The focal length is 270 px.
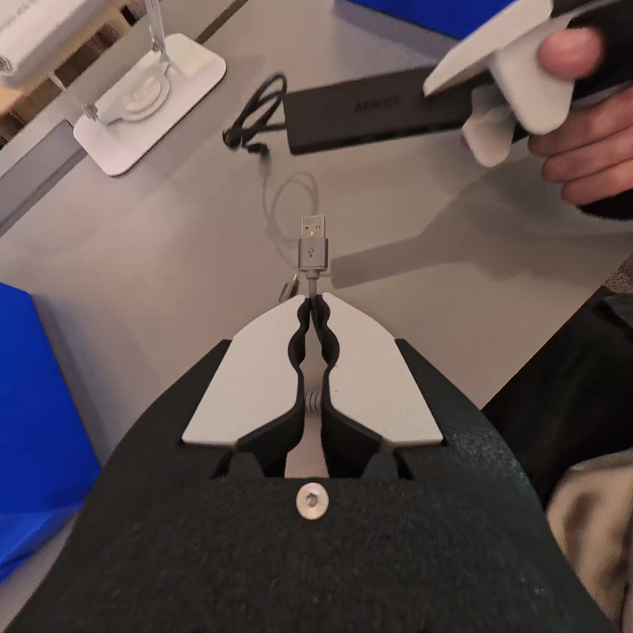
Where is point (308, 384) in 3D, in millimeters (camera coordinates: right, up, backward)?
(-7, -59, -231)

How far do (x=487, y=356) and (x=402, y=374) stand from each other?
16.4cm

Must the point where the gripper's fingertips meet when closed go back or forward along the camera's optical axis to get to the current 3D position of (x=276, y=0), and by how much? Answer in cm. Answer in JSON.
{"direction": "forward", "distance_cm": 23.9}

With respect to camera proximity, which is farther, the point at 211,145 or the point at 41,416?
the point at 211,145

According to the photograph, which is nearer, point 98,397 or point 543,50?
point 543,50

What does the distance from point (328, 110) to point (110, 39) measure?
1.589 meters

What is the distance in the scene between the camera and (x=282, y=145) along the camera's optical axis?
12.15 inches

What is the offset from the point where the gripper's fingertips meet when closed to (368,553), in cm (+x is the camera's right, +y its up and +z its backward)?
(1.0, -4.8, 10.0)

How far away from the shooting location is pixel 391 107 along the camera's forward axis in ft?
0.501

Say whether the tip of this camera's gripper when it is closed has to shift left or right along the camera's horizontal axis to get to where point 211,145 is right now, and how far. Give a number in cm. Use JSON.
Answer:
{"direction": "left", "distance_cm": 13.2}

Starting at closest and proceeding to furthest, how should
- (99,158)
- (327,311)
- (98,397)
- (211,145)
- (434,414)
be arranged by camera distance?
1. (434,414)
2. (327,311)
3. (98,397)
4. (211,145)
5. (99,158)

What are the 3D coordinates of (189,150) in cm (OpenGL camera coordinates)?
(-16.4, 21.5, -34.3)

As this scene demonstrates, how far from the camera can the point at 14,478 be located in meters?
0.190

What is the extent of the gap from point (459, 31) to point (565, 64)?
0.242 meters

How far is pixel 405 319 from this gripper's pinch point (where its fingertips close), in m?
0.114

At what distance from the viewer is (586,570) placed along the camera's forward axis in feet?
0.788

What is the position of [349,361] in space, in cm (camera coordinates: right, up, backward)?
(1.1, -1.5, -8.6)

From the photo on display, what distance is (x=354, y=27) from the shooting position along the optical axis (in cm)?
33.1

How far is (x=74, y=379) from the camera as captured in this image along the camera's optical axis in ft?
0.950

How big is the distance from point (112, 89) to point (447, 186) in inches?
20.57

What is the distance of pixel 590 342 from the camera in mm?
318

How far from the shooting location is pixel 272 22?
372 mm

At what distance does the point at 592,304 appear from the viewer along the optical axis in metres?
0.339

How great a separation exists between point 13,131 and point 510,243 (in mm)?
2366

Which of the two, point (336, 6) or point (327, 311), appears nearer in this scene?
point (327, 311)

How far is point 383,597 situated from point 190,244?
32.8 centimetres

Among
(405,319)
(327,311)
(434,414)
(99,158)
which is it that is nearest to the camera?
(434,414)
